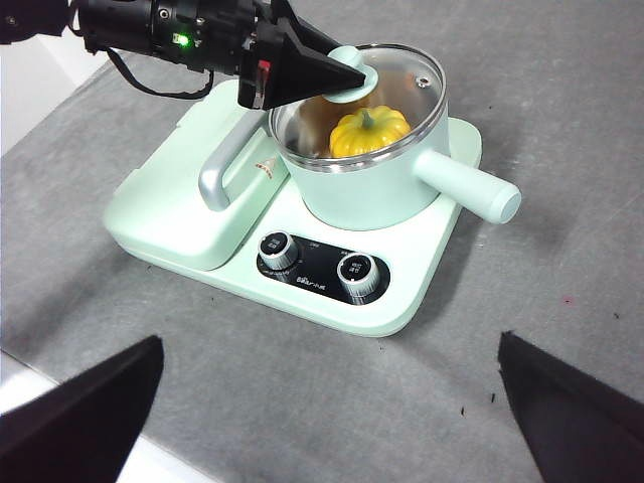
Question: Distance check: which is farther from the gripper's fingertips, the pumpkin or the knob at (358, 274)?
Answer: the pumpkin

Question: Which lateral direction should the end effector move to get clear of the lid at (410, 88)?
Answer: left

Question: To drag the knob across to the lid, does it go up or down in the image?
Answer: up

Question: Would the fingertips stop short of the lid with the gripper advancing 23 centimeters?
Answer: yes

